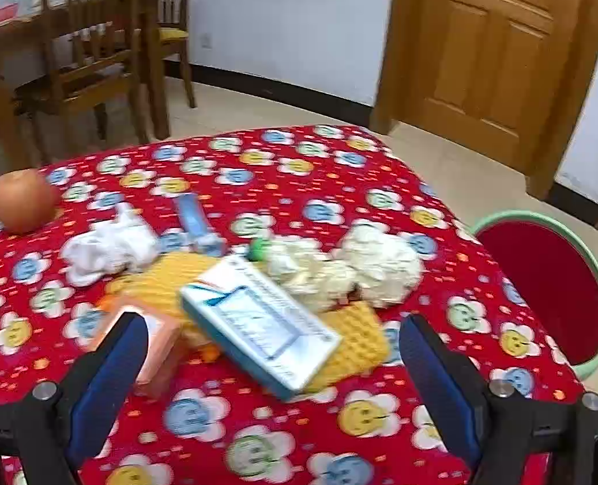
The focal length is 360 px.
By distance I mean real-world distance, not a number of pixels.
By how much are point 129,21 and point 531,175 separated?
6.343 ft

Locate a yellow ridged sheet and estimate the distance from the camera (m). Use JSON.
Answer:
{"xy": [356, 341], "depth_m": 0.225}

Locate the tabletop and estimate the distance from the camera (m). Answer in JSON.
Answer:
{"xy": [258, 468], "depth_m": 0.173}

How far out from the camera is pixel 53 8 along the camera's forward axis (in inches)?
27.48

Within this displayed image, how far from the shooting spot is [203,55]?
1.98 metres

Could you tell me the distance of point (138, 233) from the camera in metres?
0.27

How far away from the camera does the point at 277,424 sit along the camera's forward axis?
0.637 feet

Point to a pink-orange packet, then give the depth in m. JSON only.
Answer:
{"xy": [160, 352], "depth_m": 0.180}

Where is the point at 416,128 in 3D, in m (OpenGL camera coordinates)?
(0.661, 0.621, -1.824)

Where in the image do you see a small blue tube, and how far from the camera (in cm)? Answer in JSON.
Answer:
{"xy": [195, 220], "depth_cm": 30.9}

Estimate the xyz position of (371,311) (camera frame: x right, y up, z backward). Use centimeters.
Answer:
(5.1, -4.9, -24.4)

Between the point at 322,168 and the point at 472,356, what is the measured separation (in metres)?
0.27

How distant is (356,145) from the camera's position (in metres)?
0.46

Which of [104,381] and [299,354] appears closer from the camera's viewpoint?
[104,381]

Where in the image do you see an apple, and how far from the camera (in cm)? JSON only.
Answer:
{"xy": [23, 201], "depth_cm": 27.1}

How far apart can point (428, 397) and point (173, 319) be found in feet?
0.49

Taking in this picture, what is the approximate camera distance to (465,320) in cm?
26.3

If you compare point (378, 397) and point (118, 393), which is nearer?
point (118, 393)

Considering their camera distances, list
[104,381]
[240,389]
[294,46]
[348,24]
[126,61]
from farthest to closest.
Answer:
1. [294,46]
2. [348,24]
3. [126,61]
4. [240,389]
5. [104,381]

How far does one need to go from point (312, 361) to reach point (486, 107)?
1825mm

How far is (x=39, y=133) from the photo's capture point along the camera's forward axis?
114.9 centimetres

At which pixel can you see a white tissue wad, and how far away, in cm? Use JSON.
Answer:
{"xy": [108, 252], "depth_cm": 24.9}

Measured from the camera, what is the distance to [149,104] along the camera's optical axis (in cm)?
153.5
